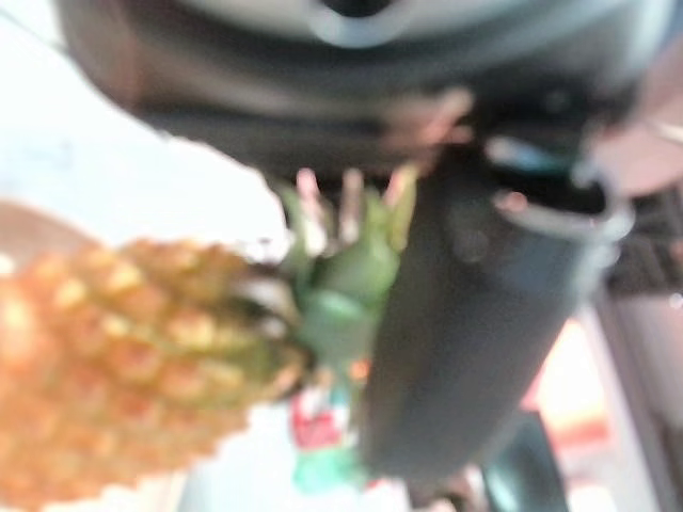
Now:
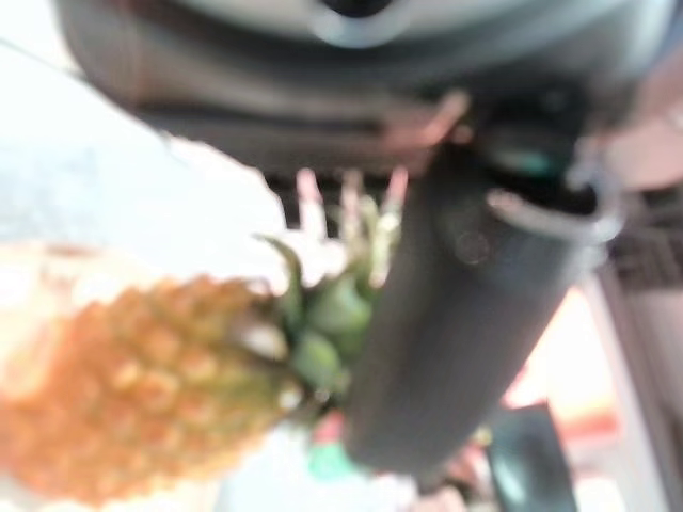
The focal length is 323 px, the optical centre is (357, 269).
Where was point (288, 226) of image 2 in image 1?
on the gripper
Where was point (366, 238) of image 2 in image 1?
hidden
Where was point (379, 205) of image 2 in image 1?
hidden
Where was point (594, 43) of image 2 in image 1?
on the gripper
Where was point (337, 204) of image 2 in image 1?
moved
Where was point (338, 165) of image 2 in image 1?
on the gripper
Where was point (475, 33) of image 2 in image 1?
on the gripper
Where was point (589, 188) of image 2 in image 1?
on the gripper
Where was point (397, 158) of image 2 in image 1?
on the gripper
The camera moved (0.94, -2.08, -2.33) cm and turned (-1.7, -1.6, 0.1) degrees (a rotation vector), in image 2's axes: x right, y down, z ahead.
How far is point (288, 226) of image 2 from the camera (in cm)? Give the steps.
Match in image 1: it moves with the camera, so can't triangulate
Estimated depth ≈ 11.9 cm
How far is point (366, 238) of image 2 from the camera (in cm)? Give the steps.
Match in image 1: hidden, so can't triangulate
Estimated depth ≈ 11.5 cm
